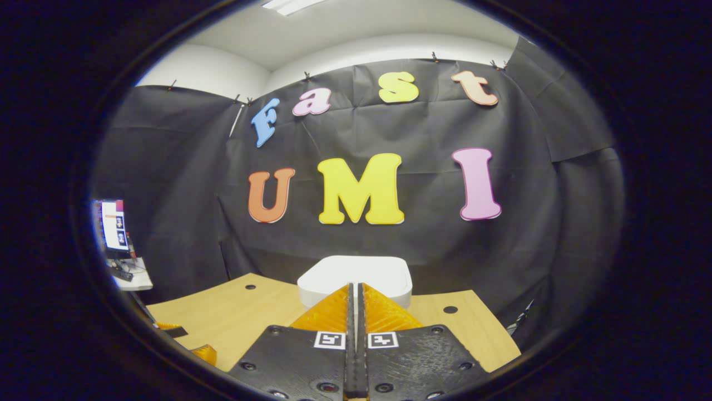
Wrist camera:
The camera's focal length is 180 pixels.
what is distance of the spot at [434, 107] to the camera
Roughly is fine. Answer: 61 centimetres
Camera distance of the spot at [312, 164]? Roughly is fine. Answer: 77 centimetres
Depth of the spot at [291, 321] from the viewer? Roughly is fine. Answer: 46 centimetres
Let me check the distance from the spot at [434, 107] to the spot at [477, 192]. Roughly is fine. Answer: 45 centimetres
